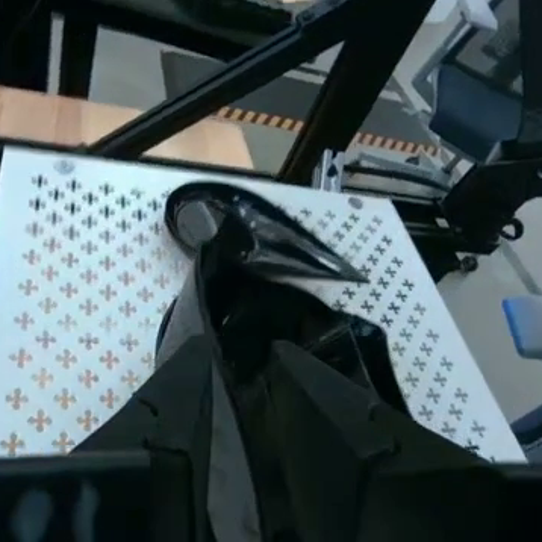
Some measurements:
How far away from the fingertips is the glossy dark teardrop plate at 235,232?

11.9cm

